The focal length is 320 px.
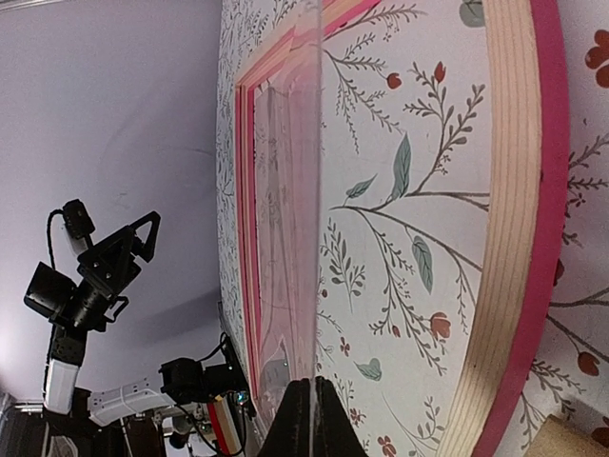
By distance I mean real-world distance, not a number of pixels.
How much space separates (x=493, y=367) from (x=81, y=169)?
714 mm

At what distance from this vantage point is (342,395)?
200mm

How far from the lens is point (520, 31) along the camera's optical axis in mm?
63

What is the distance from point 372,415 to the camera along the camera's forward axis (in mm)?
165

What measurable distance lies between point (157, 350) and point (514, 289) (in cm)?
86.2

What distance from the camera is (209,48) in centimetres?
57.7

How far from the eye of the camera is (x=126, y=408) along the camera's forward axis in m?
0.504

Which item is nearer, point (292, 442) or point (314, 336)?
point (292, 442)

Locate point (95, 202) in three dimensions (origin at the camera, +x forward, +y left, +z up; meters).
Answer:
(0.580, 0.441, 0.050)

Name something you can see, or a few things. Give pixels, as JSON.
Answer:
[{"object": "clear sheet", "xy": [306, 190]}]

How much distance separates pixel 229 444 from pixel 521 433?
37.61 inches

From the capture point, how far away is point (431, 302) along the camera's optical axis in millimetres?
121

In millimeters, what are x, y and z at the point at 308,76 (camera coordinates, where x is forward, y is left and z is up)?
(202, -2, 100)

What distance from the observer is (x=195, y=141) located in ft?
2.072

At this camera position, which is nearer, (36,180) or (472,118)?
(472,118)

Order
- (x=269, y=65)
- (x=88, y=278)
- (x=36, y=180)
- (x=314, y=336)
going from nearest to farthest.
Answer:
1. (x=314, y=336)
2. (x=269, y=65)
3. (x=88, y=278)
4. (x=36, y=180)

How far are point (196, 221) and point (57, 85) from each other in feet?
1.405

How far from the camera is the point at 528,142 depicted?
0.068 meters
